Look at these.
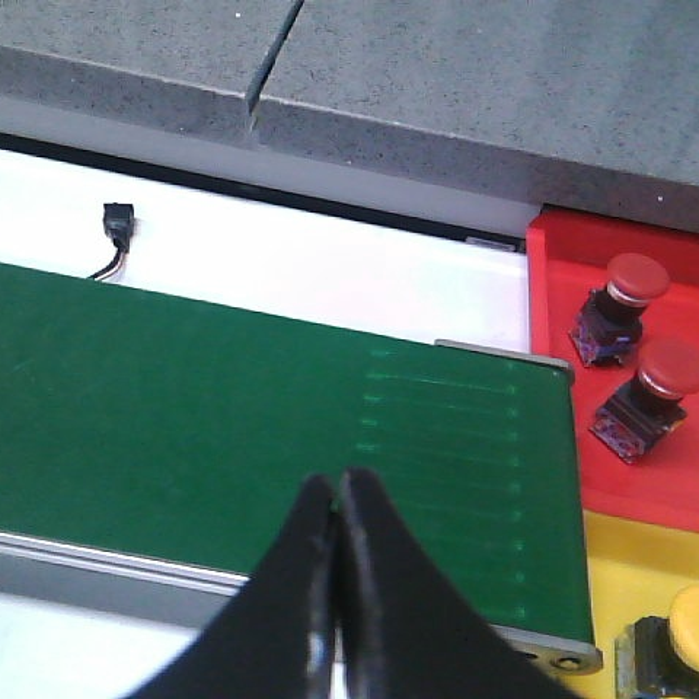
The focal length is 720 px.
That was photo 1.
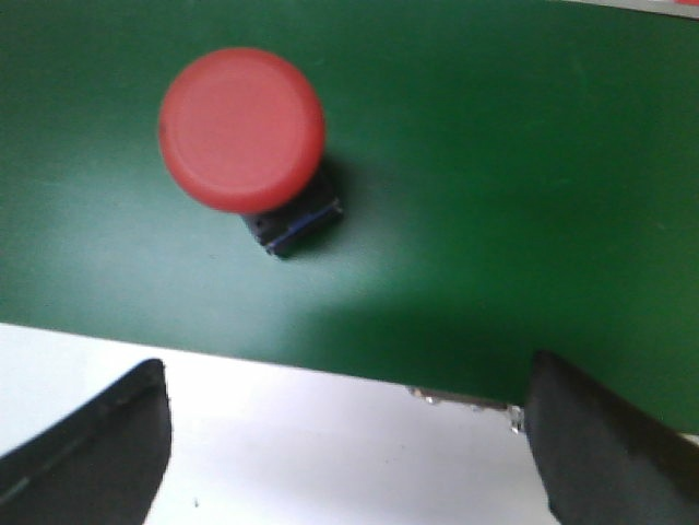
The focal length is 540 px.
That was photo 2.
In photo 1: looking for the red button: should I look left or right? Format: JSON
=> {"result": "right"}
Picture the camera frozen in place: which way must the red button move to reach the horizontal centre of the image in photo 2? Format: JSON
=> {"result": "right"}
